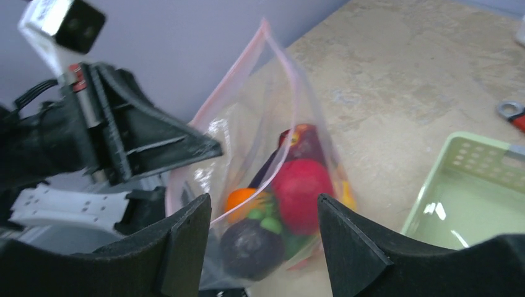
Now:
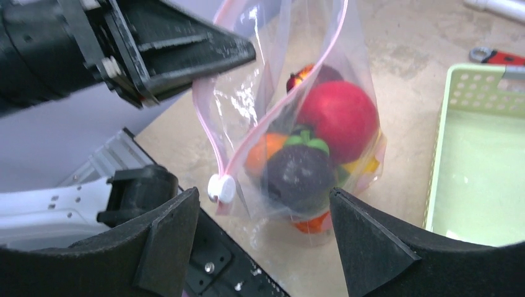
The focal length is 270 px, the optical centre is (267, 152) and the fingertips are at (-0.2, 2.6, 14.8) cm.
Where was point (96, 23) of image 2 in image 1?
[96, 136]
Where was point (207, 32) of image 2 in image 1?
[183, 134]
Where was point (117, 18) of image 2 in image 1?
[110, 132]
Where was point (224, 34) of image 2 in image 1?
[196, 136]
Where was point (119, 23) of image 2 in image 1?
[111, 136]
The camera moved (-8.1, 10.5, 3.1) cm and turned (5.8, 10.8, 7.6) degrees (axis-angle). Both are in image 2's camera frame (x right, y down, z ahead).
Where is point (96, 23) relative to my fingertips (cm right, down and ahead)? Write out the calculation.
Same point in image 1: (96, 136)
Lens distortion: small
Without the rotation = (96, 136) rotated by (-5.8, -10.8, -7.6) degrees = (14, 193)
Parallax in y = 193 - 23 = 170 px
Pixels from centre = 193 - 152 = 41 px
Depth = (focal length * move down - pixels from centre * move ahead) / parallax = (270 * 10.5 - 41 * 3.1) / 170 = (2835 - 127.1) / 170 = 2707.9 / 170 = 15.9 cm
Right of the camera ~ -10.2 cm
Down from the camera ~ -7.7 cm
From the fingertips = (right, down, depth) - fingertips = (-10.2, -7.7, 15.9) - (-0.2, 2.6, 14.8) = (-10.0, -10.3, 1.1) cm
Between the fingers? no
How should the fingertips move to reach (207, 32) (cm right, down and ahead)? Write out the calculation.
Same point in image 1: (183, 134)
Lens distortion: small
Without the rotation = (183, 134) rotated by (-5.8, -10.8, -7.6) degrees = (123, 177)
Parallax in y = 177 - 32 = 145 px
Pixels from centre = 177 - 152 = 25 px
Depth = (focal length * move down - pixels from centre * move ahead) / parallax = (270 * 10.5 - 25 * 3.1) / 145 = (2835 - 77.5) / 145 = 2757.5 / 145 = 19.0 cm
Right of the camera = (x - centre x) * depth / focal length = (207 - 267) * 19.0 / 270 = -4.2 cm
Down from the camera = (y - centre y) * depth / focal length = (32 - 152) * 19.0 / 270 = -8.4 cm
From the fingertips = (right, down, depth) - fingertips = (-4.2, -8.4, 19.0) - (-0.2, 2.6, 14.8) = (-4.0, -11.0, 4.2) cm
Between the fingers? no
